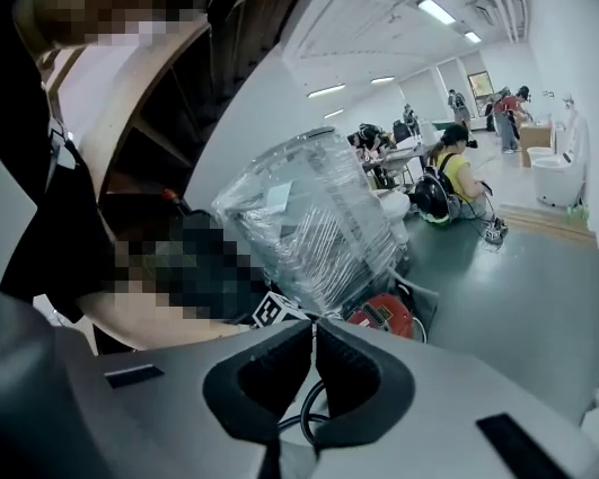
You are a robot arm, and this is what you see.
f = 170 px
Given the point at (420, 239) and the vacuum cleaner located at (386, 313), return the one closer to the camera.
[A] the vacuum cleaner located at (386, 313)
[B] the point at (420, 239)
A
I'd like to know the distance between the point at (210, 107) and the point at (315, 271).
[A] 161 cm
[B] 307 cm
A
How far apart are the vacuum cleaner located at (386, 313) and the point at (263, 256) in real space, point to point?
[A] 113 cm
[B] 57 cm
[C] 28 cm
[D] 14 cm
B
Please give distance of the point at (420, 239) from the point at (254, 178).
[A] 140 cm
[B] 274 cm
A
